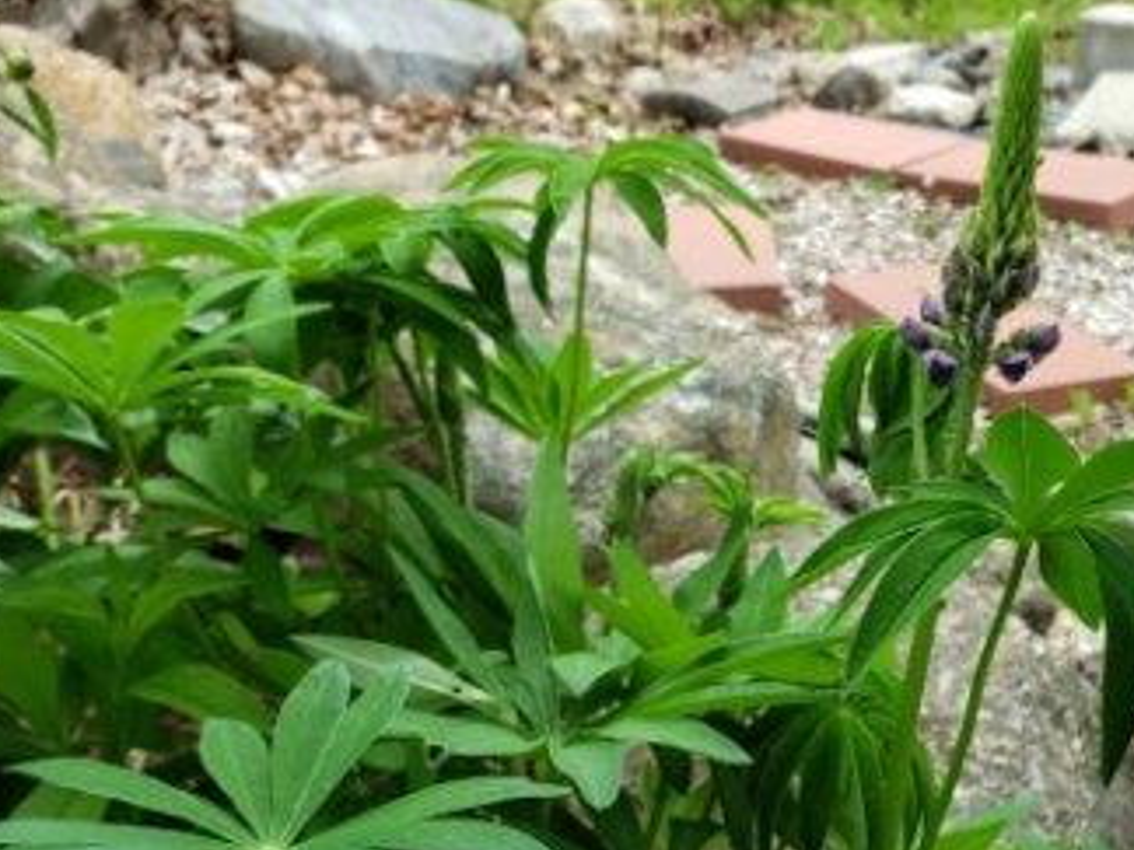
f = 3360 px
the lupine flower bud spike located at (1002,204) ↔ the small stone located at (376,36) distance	2.34 meters
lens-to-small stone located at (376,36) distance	3.61 meters
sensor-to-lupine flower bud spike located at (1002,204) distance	1.41 meters
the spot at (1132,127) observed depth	3.52 meters
